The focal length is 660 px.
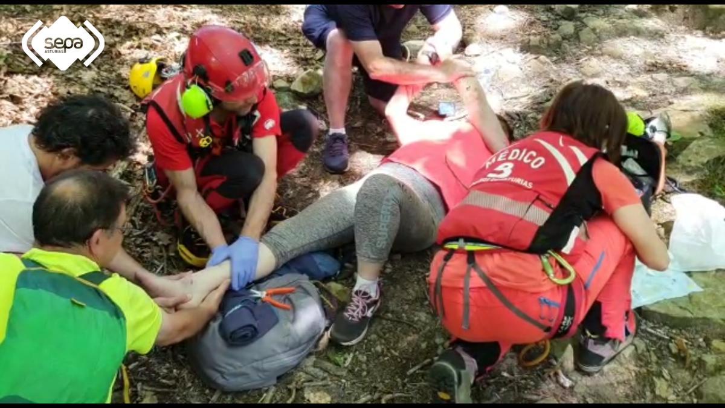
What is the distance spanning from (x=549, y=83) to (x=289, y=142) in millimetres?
2157

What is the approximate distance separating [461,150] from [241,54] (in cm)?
126

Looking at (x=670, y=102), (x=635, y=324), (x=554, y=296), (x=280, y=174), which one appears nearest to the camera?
(x=554, y=296)

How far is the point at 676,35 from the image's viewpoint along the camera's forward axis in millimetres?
5379

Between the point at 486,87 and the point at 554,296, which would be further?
the point at 486,87

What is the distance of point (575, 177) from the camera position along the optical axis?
2500 millimetres

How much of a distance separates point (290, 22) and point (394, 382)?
3.62 metres

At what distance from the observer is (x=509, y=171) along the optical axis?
2582 mm

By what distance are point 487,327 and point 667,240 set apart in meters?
1.51

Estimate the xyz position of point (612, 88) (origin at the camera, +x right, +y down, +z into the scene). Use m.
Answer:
(1.81, -0.84, 4.75)

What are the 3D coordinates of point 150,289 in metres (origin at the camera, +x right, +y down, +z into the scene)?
(-0.98, 0.39, 3.02)

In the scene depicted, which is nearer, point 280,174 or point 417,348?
point 417,348

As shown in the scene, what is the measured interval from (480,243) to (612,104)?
0.78 meters

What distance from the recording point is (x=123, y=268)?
9.93 feet

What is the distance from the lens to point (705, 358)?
2.95 m

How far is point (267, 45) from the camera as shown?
5289 millimetres

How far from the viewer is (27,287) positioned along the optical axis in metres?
2.06

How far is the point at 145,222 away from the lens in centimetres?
373

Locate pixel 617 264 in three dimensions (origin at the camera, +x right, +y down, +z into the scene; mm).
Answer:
(1047, 248, 2699)

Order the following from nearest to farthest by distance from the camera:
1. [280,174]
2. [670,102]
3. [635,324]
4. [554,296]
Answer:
[554,296] < [635,324] < [280,174] < [670,102]

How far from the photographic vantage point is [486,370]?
279cm

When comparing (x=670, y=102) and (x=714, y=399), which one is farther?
(x=670, y=102)

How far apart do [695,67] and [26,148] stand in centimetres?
455
